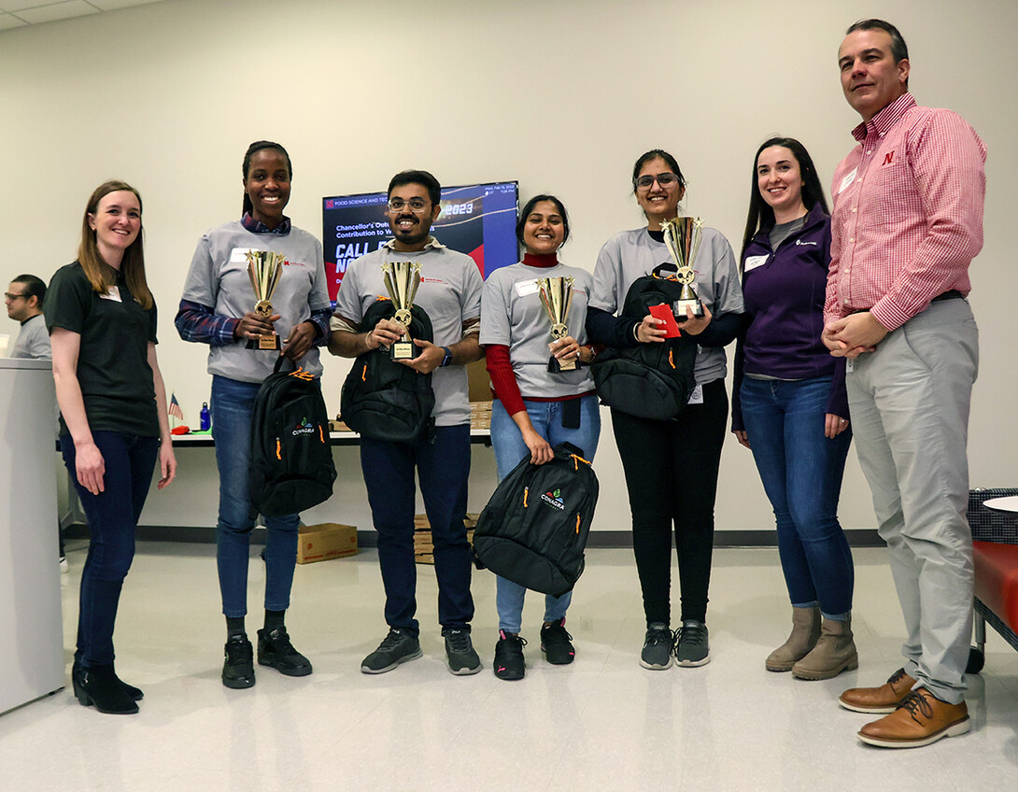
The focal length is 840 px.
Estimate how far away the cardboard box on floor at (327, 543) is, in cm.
506.2
